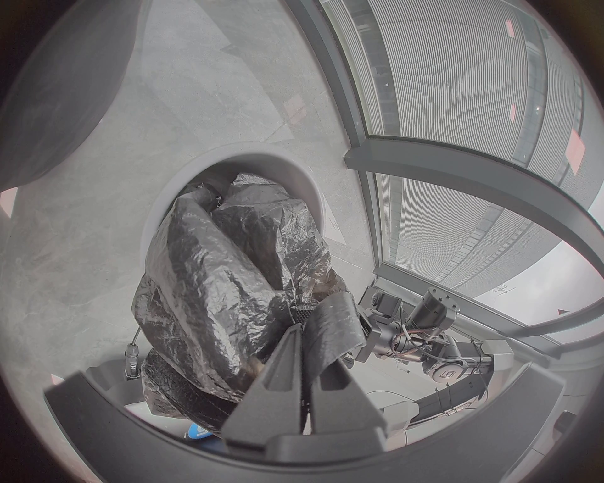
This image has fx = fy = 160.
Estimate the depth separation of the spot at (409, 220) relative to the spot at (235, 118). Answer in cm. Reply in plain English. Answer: The spot at (409, 220) sits 57.7 cm further back.
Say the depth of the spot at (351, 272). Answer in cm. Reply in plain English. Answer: The camera is 117.1 cm from the spot at (351, 272).
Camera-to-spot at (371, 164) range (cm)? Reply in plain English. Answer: Depth: 55.1 cm.
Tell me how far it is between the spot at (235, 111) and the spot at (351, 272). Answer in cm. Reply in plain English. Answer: That's roughly 114.7 cm.
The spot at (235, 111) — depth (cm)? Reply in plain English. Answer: Approximately 27.6 cm.
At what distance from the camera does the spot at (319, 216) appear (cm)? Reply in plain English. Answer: Looks like 23.0 cm.
